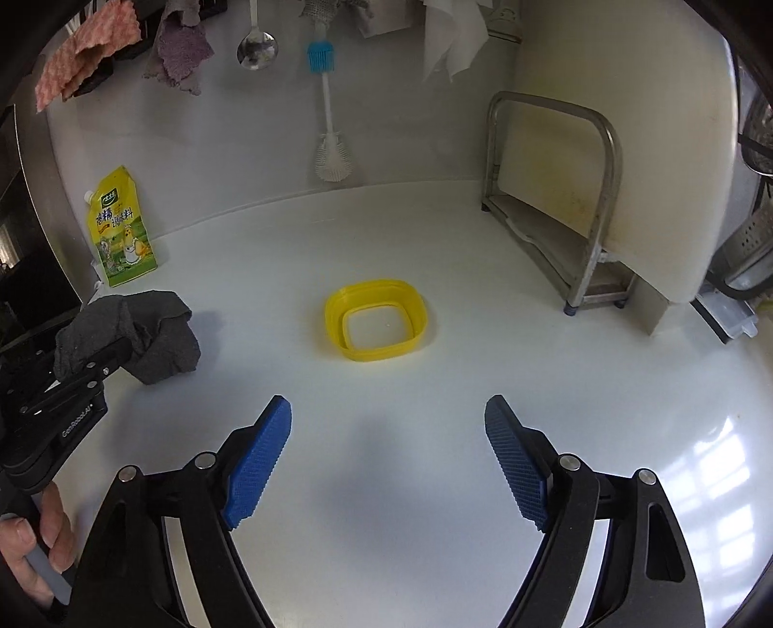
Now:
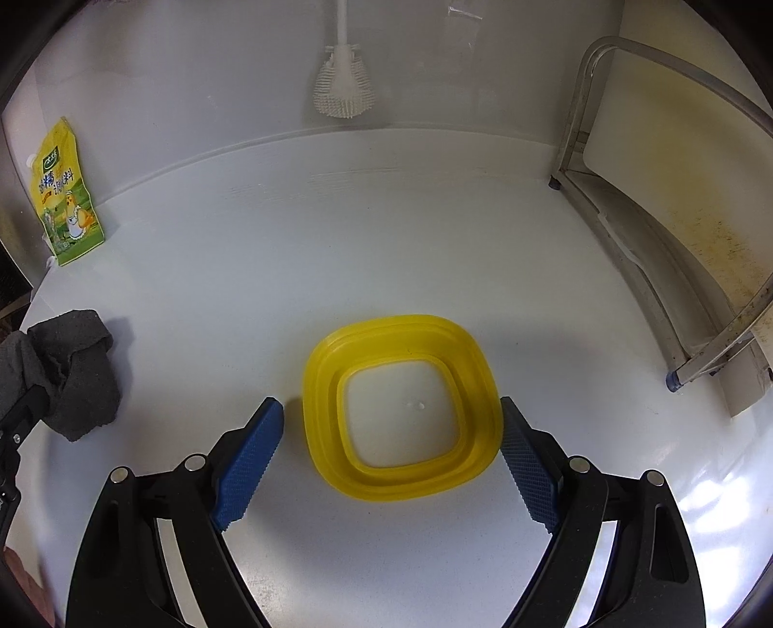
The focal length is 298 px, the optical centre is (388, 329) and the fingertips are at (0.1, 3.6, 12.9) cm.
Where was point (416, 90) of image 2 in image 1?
[380, 158]
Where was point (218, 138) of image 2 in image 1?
[246, 195]
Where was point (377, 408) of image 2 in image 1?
[365, 327]
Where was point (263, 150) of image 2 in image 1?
[280, 204]
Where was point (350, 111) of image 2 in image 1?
[339, 176]
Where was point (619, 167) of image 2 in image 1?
[515, 183]
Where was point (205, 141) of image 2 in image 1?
[237, 197]
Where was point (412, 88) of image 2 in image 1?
[377, 157]
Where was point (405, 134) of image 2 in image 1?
[376, 188]
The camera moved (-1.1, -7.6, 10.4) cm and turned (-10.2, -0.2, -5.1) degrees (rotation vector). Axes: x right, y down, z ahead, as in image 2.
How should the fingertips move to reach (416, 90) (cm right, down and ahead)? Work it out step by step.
Match in image 1: (380, 158)
Lens distortion: too large to triangulate
Depth ≈ 17.6 cm
Right of the camera ≈ 2.2 cm
Down from the camera ≈ -18.7 cm
From the fingertips = (right, down, depth) − fingertips = (2.2, -18.7, 17.6) − (0.1, 3.6, 12.9) = (2.1, -22.3, 4.7) cm
If I closed now, would that point be between the fingertips? no
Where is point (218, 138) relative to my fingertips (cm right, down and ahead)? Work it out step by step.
Match in image 1: (246, 195)
Lens distortion: too large to triangulate
Depth ≈ 18.8 cm
Right of the camera ≈ -14.8 cm
Down from the camera ≈ -16.6 cm
From the fingertips = (right, down, depth) − fingertips = (-14.8, -16.6, 18.8) − (0.1, 3.6, 12.9) = (-14.9, -20.2, 5.9) cm
If I closed now, would that point be between the fingertips? no
